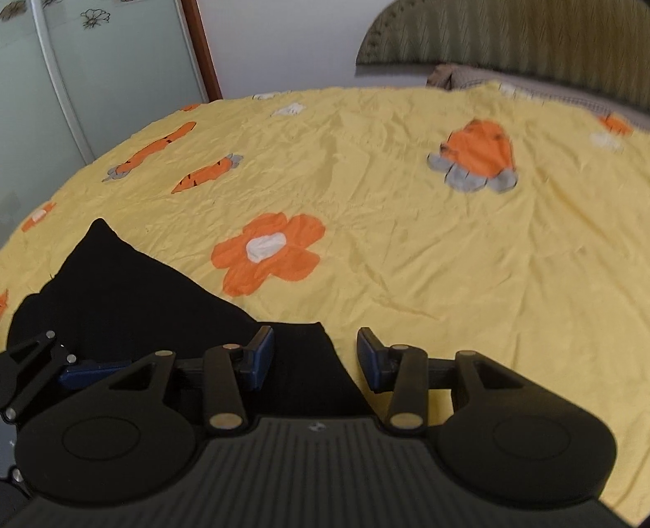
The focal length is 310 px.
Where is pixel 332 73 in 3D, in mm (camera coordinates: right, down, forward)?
(32, -802, 1108)

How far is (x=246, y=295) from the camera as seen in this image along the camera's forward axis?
0.679 ft

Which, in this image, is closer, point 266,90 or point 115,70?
point 115,70

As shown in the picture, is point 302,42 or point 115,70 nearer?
point 115,70

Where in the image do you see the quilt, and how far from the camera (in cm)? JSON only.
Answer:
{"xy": [409, 223], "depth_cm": 23.3}

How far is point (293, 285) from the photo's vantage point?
20.6 cm

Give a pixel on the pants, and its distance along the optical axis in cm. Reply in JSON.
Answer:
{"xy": [133, 293], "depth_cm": 21.4}

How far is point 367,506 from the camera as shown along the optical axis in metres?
0.036

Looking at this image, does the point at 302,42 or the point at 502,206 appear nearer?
the point at 502,206

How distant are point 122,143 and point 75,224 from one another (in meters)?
0.387

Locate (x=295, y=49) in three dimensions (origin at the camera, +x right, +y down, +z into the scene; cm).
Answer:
(-12.4, -91.4, 106.6)

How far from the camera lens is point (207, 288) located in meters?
0.219

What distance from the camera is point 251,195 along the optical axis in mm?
305

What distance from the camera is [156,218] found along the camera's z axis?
1.023 ft

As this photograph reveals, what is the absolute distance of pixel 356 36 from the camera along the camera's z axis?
0.954 meters

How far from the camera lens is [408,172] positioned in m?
0.284

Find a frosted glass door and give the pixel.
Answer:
[99, 79]

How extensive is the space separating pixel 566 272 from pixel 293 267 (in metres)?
0.204

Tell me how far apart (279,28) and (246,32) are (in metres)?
0.165

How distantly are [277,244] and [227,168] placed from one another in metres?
0.182
